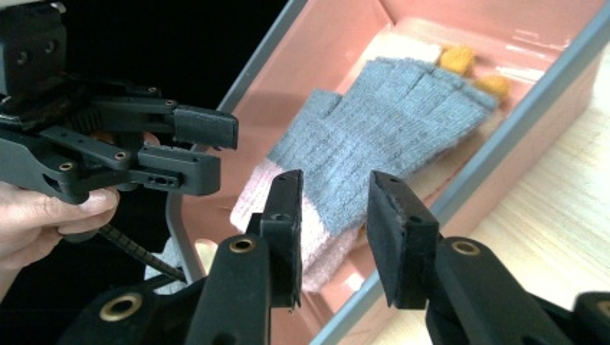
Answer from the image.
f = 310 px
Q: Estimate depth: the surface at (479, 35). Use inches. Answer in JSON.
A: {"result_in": 8.9}
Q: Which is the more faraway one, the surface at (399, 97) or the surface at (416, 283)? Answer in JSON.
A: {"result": "surface at (399, 97)"}
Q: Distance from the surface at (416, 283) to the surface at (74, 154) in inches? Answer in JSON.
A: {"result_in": 6.9}
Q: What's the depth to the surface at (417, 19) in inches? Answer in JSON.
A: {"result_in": 10.4}
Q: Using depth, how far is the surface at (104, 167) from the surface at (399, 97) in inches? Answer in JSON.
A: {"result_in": 6.5}
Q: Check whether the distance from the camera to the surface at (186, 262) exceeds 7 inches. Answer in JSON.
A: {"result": true}
